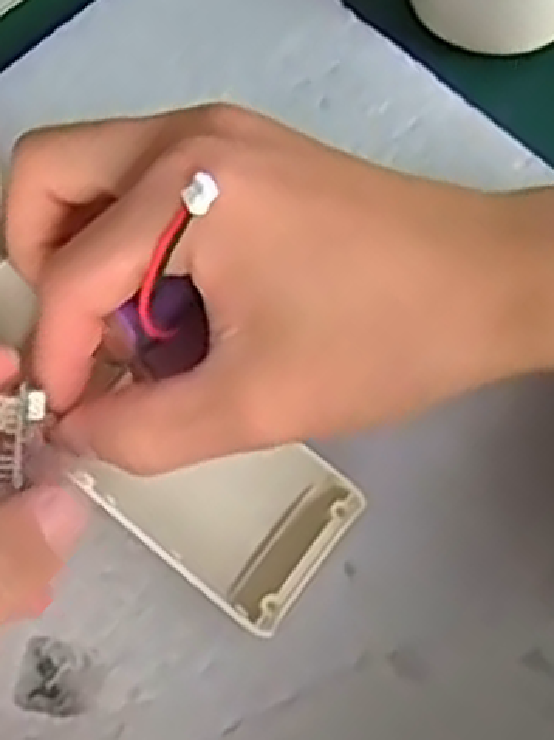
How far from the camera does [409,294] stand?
25.7 cm

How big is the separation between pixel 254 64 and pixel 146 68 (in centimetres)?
3.3

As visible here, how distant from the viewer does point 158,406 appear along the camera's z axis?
0.865 ft

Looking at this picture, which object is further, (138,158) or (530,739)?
(530,739)

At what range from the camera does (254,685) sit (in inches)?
11.77

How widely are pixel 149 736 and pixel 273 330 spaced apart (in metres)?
0.105

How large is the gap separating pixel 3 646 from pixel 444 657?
0.106 metres

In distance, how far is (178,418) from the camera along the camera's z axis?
0.263 meters

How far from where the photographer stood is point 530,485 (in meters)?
0.316

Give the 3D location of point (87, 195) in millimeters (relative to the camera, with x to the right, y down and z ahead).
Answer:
(-44, -40, 275)

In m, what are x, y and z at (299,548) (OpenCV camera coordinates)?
(0.005, 0.043, 0.301)

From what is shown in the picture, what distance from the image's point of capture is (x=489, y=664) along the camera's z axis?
0.998 ft

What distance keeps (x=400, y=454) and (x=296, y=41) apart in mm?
130

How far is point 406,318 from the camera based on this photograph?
257 mm

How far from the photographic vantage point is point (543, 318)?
0.262 m

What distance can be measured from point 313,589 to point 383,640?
0.067 ft

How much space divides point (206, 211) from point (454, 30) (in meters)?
0.155

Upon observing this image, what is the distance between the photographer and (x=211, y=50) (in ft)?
1.163

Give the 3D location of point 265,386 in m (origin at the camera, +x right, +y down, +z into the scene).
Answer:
(-0.003, 0.003, 0.259)
